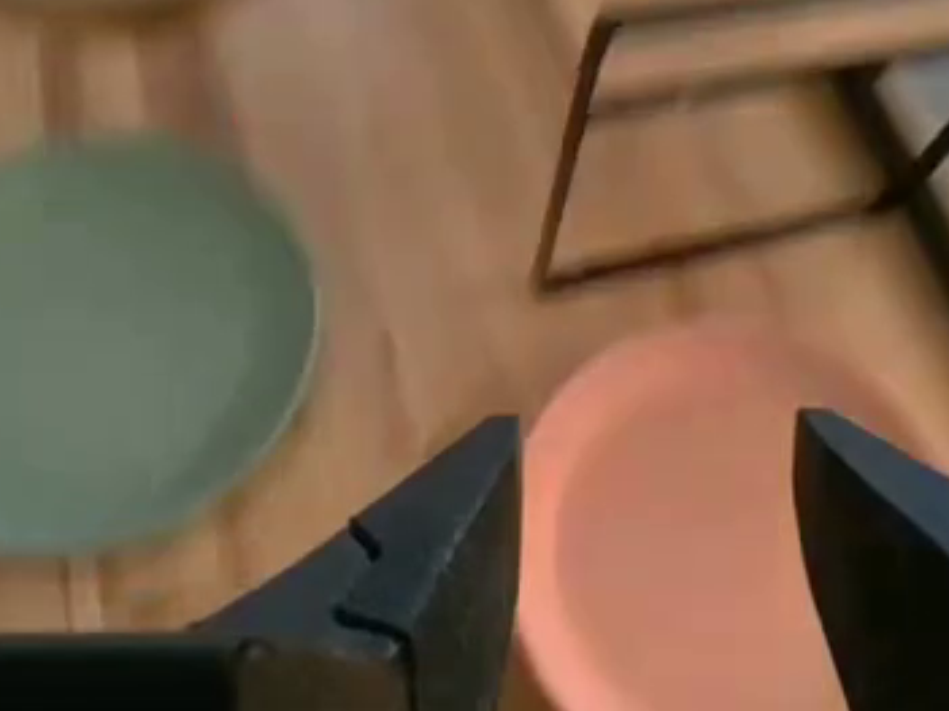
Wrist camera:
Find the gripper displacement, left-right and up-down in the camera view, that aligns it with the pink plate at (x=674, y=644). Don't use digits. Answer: Right by twenty-nine millimetres, down by two hundred three millimetres
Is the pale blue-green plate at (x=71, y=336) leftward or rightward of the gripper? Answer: Left
